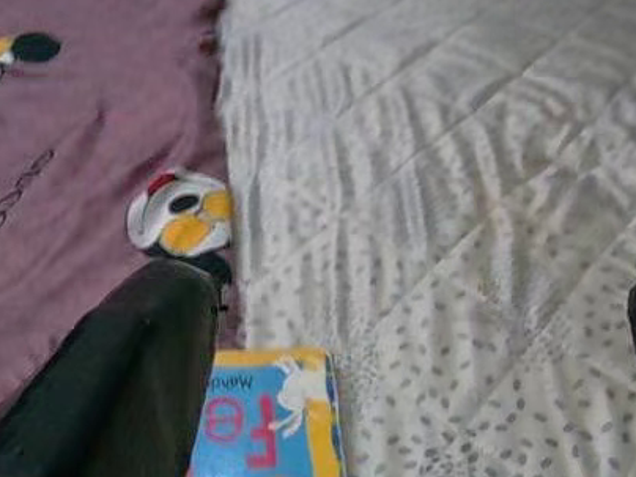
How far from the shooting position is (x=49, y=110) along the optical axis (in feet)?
1.95

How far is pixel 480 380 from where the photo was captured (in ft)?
1.38

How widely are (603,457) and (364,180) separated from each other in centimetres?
28.8

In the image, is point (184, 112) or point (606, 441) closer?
point (606, 441)

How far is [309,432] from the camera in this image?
1.252 feet

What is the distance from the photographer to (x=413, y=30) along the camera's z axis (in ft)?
2.34

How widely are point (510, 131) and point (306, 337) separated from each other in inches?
11.38

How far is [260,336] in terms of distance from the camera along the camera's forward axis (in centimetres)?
45.5

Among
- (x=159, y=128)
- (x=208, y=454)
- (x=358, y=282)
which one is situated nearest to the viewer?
(x=208, y=454)

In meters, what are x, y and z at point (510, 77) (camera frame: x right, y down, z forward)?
(0.199, -0.165, 0.649)

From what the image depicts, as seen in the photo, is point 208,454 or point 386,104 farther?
point 386,104

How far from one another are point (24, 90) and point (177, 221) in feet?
0.77

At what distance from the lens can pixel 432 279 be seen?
478 mm

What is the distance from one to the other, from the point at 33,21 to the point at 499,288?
1.842ft

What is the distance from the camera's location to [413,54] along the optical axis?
68.3cm

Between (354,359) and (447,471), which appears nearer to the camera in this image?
(447,471)

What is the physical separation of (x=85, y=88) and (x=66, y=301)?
9.66 inches

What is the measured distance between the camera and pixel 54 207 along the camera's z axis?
51.4 cm

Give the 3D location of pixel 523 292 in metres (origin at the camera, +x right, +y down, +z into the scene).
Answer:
(0.152, 0.040, 0.465)

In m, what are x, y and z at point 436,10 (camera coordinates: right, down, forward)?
(0.139, -0.265, 0.743)

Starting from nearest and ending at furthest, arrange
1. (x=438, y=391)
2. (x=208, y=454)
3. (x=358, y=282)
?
(x=208, y=454), (x=438, y=391), (x=358, y=282)

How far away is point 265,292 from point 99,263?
11.8 cm

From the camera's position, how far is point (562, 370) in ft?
1.38
